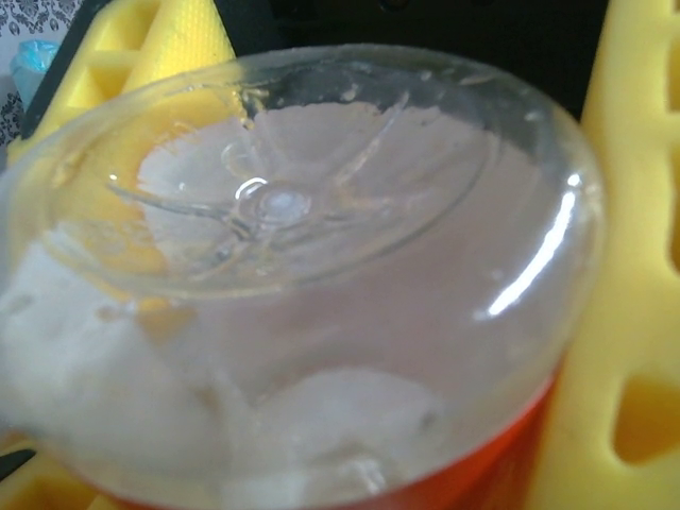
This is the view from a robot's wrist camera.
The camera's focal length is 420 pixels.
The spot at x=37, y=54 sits 46 centimetres from the camera.
